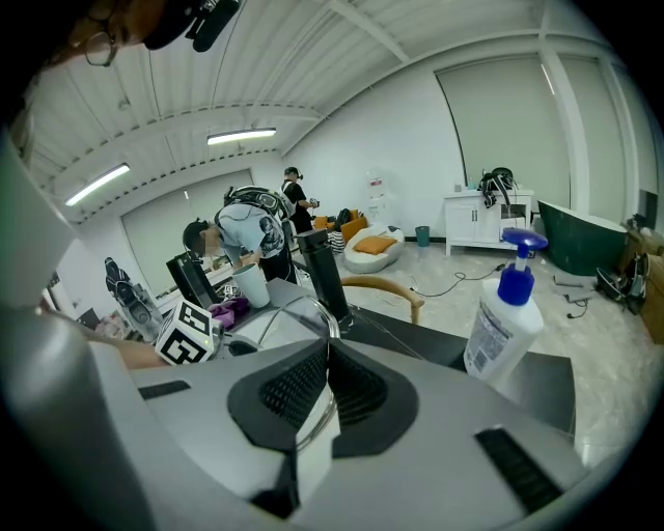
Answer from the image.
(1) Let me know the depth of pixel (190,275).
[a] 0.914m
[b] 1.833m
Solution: b
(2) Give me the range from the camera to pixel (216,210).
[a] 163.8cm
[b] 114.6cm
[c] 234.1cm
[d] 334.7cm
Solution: d
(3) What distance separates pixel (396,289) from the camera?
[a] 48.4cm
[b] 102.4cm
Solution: a
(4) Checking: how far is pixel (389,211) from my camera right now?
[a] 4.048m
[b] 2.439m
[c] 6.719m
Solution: b
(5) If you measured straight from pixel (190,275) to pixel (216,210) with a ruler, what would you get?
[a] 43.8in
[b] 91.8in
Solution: b
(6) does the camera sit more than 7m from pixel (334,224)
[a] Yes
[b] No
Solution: b
